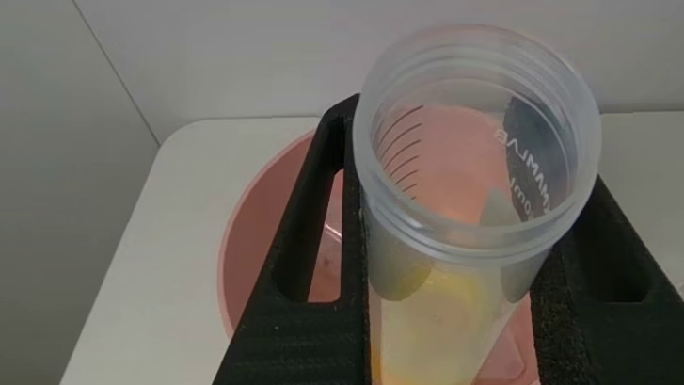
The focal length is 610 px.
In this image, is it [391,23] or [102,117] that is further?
[102,117]

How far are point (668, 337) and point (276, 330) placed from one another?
0.155ft

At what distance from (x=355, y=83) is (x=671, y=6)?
18.2cm

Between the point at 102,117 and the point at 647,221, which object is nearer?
the point at 647,221

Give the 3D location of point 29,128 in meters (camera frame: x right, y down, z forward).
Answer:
(-0.208, -0.044, 0.418)

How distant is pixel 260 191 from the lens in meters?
0.278

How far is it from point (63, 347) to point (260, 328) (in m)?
0.720

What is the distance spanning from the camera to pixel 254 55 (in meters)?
0.357

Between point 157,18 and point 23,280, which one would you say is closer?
point 157,18

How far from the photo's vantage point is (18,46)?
360 mm

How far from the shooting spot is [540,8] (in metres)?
0.308

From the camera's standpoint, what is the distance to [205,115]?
40.5cm

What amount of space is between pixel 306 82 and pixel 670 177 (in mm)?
218

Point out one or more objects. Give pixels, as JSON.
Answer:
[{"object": "yellow test tube", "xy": [462, 216]}]

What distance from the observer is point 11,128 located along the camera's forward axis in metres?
0.419

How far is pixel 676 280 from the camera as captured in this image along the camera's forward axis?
11.57 inches

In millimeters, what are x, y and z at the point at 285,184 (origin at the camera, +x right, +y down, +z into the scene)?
(-26, -4, 288)

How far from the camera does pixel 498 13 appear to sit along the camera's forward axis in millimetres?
314
